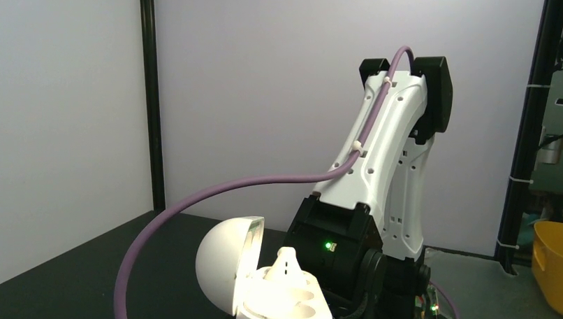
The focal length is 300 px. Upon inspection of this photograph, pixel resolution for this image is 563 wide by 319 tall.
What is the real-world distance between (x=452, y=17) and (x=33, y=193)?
102.1cm

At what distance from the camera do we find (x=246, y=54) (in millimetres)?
856

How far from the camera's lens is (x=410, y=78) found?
0.324 metres

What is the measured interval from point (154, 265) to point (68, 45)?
0.551 metres

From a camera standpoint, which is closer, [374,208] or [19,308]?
[374,208]

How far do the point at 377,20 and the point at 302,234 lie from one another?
65.6cm

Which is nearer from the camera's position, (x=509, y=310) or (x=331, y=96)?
(x=509, y=310)

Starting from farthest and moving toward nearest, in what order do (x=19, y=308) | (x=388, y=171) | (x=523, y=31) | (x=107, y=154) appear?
(x=107, y=154)
(x=523, y=31)
(x=19, y=308)
(x=388, y=171)

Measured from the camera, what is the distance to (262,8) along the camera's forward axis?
815 mm

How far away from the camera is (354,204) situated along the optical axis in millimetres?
256

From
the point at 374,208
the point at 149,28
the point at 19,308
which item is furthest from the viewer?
the point at 149,28

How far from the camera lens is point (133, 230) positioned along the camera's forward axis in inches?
33.61

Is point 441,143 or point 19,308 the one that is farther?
point 441,143

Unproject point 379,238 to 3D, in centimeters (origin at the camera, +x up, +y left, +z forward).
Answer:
(-6.9, -8.5, 26.5)

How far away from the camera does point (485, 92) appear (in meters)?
0.688

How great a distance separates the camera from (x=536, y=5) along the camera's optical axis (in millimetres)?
626

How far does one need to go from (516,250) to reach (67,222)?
1.089 meters

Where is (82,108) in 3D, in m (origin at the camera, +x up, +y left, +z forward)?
(0.128, 0.503, 0.759)

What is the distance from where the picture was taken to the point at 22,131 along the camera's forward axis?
63.6 cm

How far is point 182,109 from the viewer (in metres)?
0.959

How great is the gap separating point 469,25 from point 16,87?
0.979 metres

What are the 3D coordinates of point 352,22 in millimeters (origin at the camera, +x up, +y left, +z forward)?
(340, -176, 752)

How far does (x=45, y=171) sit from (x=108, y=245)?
23.1 cm
